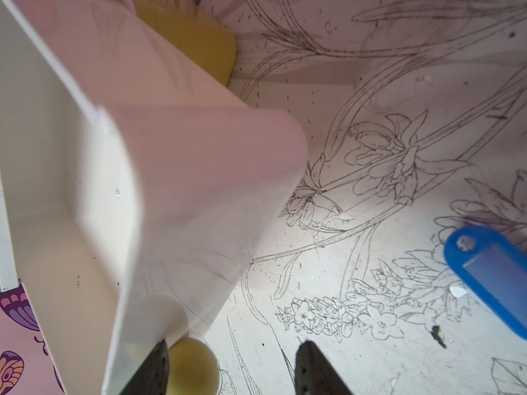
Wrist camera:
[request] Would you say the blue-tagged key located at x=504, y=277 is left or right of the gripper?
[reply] right
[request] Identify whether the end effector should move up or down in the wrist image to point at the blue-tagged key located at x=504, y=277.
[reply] up
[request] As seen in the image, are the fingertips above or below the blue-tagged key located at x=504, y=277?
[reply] below
